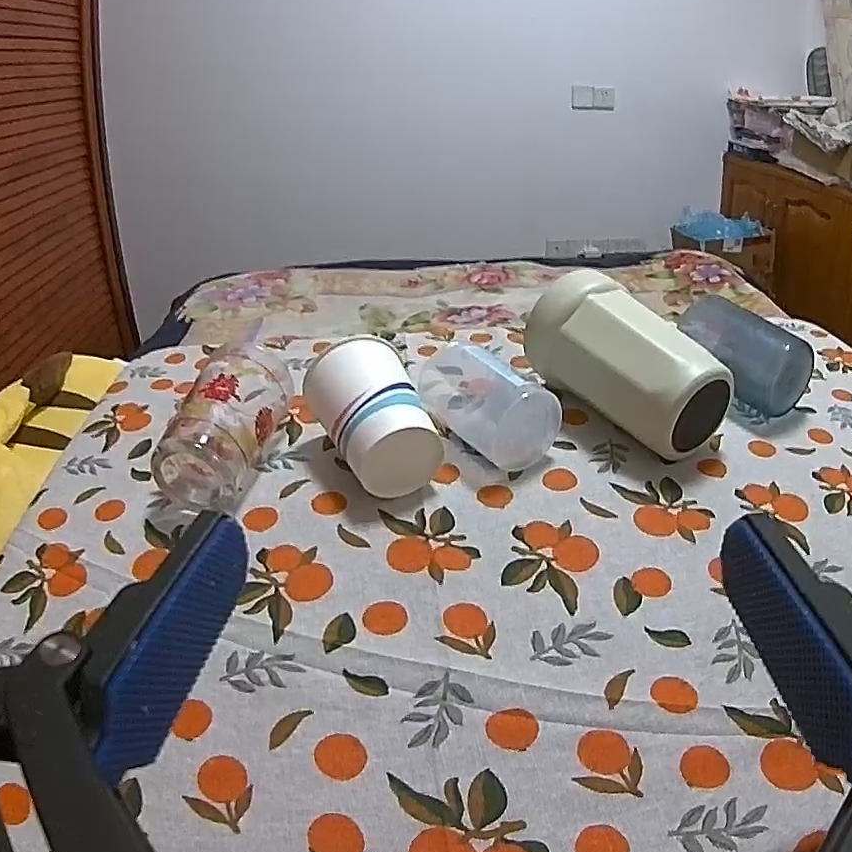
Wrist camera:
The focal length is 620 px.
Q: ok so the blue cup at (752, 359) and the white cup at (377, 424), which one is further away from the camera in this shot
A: The blue cup.
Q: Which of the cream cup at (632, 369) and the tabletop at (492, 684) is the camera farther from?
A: The cream cup.
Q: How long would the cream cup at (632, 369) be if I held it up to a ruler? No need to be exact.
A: Approx. 15 cm.
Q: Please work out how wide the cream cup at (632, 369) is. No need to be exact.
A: Approx. 8 cm.
